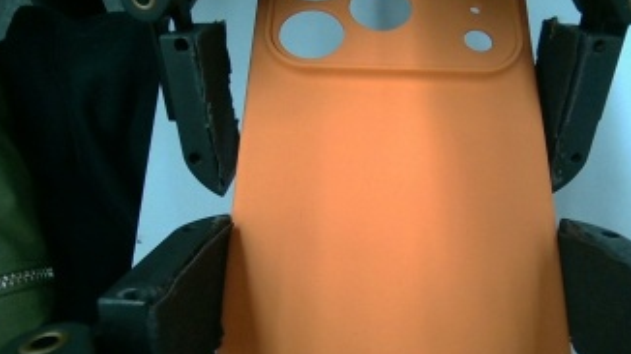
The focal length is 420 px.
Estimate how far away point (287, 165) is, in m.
0.087
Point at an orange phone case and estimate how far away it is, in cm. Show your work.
Pixel: (393, 320)
Edges: (235, 208), (552, 208)
Span in pixels = 552 - 235 = 317 px
Physical span ≈ 6.5 cm
Distance from the camera = focal length · physical span / span in pixels = 420 · 6.5 / 317 = 8.6 cm
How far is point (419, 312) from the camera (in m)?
0.079
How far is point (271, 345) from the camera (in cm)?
7.8
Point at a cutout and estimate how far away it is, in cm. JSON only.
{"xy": [380, 2], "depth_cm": 22.8}
